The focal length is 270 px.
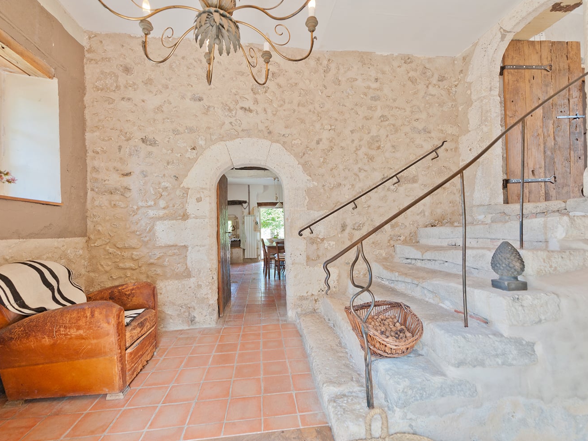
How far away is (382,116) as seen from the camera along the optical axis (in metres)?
3.30

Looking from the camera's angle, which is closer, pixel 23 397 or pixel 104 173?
pixel 23 397

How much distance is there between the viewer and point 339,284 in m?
3.11

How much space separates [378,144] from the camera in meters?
3.28

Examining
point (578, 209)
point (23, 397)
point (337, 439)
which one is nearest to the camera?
point (337, 439)

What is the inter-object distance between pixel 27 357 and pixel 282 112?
9.71ft

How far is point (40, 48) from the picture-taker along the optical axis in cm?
231

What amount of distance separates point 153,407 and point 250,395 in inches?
23.3

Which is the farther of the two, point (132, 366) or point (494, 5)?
point (494, 5)

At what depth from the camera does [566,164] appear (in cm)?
285

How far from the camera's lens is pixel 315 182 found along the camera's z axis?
3135 mm

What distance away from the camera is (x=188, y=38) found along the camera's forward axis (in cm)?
300

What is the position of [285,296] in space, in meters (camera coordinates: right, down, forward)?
(-0.14, 1.16, 4.15)

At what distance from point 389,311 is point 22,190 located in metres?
3.16

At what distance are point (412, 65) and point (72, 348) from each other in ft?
14.1

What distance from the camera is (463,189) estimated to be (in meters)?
1.60

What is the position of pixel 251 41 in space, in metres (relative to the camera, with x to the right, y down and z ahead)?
(-0.49, -2.04, 3.09)

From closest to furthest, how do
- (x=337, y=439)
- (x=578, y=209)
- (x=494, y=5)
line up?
(x=337, y=439)
(x=578, y=209)
(x=494, y=5)

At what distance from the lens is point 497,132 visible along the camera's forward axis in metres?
3.04

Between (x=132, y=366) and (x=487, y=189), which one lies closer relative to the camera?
(x=132, y=366)

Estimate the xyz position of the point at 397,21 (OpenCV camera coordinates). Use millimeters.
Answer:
(1076, -2070, 2854)

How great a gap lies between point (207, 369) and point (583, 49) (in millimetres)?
7252

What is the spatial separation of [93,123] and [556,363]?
13.6 ft
